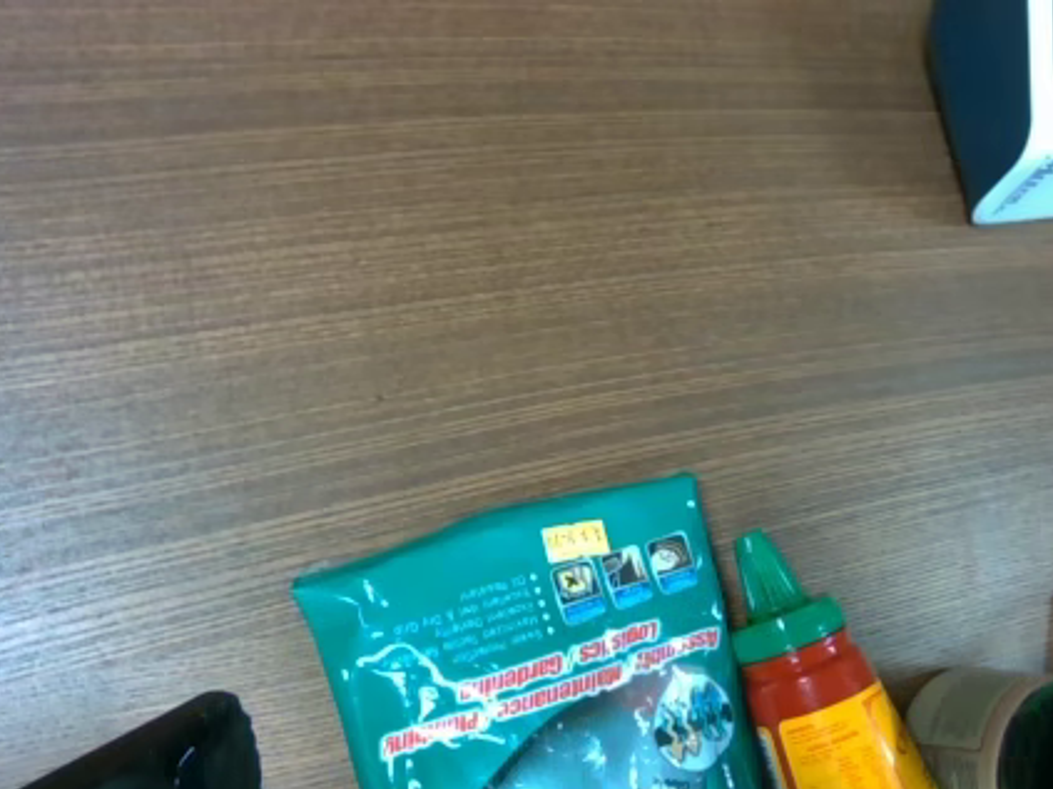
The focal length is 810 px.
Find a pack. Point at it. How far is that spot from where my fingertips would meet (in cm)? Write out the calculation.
Where the fingertips would meet: pixel (636, 736), depth: about 9.5 cm
Pack: pixel (524, 643), depth: about 26.2 cm
Ahead = object depth - fingertip depth = 26.2 - 9.5 = 16.7 cm
Right of the fingertips: about -3.8 cm
Down from the fingertips: about 2.9 cm
Total distance = sqrt(ahead^2 + right^2 + down^2) = sqrt(16.7^2 + (-3.8)^2 + 2.9^2) = 17.4 cm
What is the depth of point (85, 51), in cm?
27.7
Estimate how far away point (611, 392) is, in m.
0.310
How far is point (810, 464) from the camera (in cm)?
32.8
